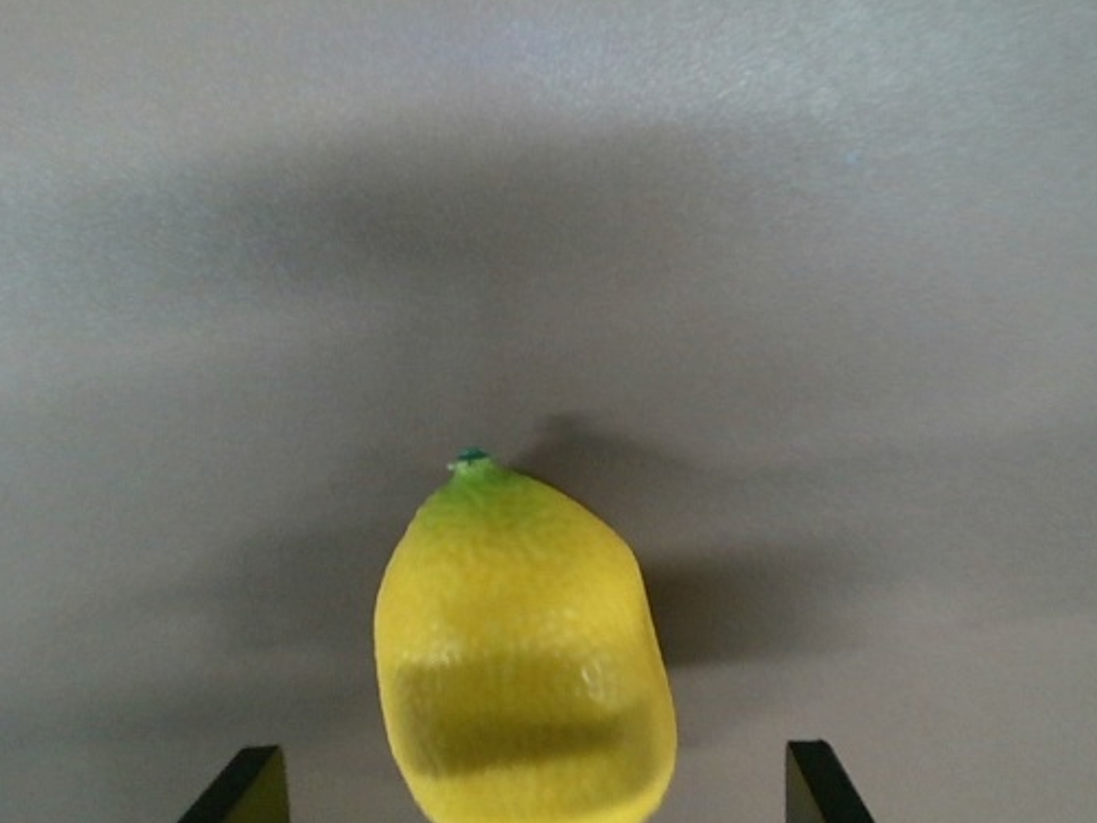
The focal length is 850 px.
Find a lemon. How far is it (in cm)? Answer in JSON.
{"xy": [528, 710], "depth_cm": 16.6}
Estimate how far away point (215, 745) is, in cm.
23.2
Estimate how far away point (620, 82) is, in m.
0.172
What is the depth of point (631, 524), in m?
0.204
